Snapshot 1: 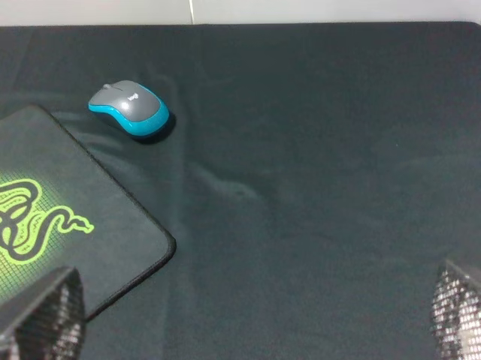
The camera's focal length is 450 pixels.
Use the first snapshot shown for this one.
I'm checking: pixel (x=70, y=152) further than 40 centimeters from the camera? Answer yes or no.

yes

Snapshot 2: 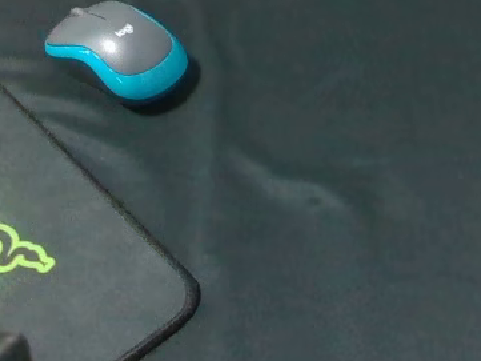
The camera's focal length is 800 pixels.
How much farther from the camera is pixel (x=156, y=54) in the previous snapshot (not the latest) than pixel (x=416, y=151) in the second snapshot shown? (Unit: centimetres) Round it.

14

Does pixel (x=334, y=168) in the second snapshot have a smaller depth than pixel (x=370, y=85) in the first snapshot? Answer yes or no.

yes

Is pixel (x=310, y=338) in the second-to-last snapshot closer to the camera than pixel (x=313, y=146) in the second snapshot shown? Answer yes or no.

yes

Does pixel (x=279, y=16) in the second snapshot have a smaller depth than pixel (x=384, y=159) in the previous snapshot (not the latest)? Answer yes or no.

no

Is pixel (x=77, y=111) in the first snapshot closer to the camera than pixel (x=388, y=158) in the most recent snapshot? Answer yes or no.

no

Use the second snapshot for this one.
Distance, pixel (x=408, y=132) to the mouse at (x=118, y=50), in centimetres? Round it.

17

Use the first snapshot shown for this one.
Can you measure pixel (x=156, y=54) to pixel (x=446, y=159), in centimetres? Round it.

37

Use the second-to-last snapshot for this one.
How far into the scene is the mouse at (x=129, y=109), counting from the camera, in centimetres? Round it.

46

